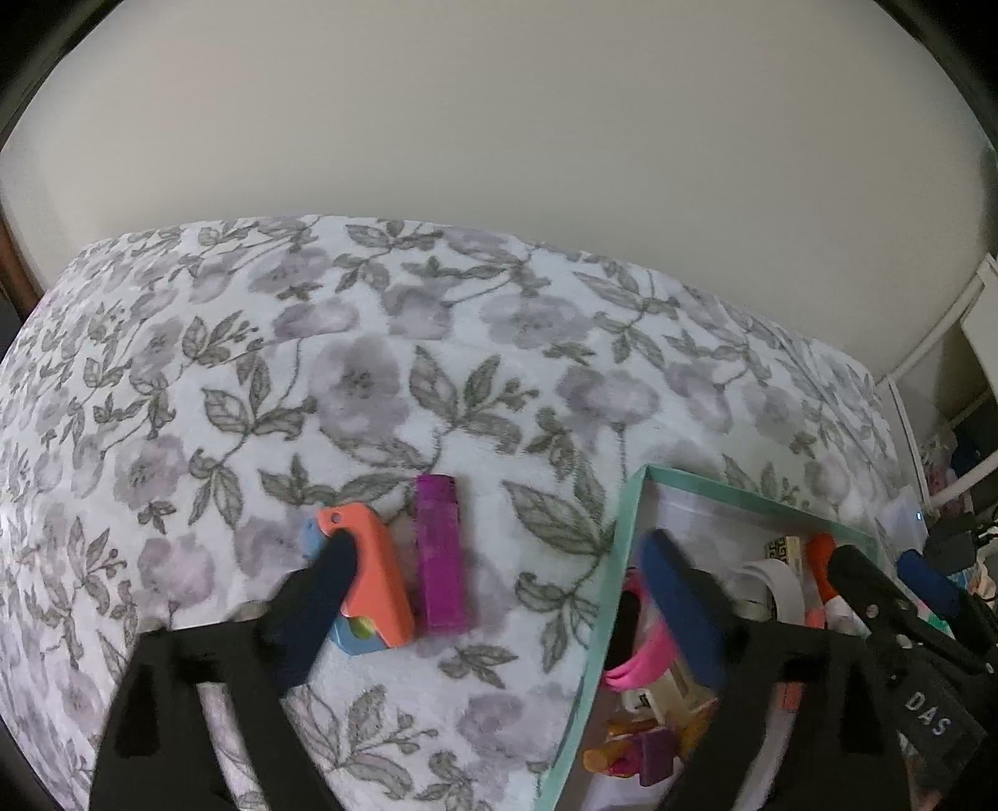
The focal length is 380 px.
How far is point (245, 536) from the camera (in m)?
0.17
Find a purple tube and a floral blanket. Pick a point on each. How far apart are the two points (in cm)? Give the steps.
Purple tube: at (438, 528), depth ≈ 18.1 cm
Floral blanket: at (203, 384), depth ≈ 21.2 cm
Difference across the image ≈ 19.6 cm
Depth difference = 21.2 - 18.1 = 3.1 cm
Straight-line distance = √(difference across the image² + depth difference²) = √(19.6² + 3.1²) = 19.8 cm
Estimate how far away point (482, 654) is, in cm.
16.1
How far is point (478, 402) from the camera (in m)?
0.23
